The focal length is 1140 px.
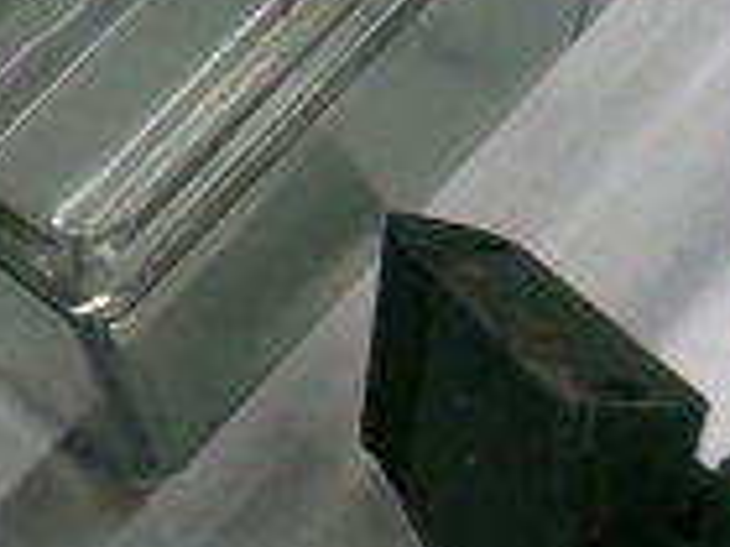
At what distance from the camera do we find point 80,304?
7.0 centimetres

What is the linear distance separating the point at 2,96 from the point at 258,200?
66mm

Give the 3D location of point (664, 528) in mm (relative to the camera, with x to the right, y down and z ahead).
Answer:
(17, 16, 73)

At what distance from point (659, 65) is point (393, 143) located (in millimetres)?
53

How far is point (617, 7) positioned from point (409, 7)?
2.56 inches

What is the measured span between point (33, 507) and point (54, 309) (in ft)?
0.15

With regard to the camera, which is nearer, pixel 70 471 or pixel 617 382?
pixel 617 382

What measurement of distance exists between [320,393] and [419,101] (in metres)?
0.03

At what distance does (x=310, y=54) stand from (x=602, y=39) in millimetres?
67

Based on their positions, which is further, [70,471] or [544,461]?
[70,471]

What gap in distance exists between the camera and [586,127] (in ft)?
0.44

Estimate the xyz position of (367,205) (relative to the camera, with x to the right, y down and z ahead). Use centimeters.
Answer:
(0.0, -0.6, 10.0)

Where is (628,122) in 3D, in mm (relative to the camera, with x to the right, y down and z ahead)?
(27, -16, 134)

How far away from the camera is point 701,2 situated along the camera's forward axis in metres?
0.14

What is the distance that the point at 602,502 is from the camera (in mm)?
72

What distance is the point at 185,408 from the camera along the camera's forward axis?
0.311 ft

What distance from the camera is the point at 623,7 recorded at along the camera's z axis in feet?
0.47

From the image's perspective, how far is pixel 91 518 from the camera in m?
0.11

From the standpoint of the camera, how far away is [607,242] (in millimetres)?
127

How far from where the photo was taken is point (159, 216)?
2.87 inches
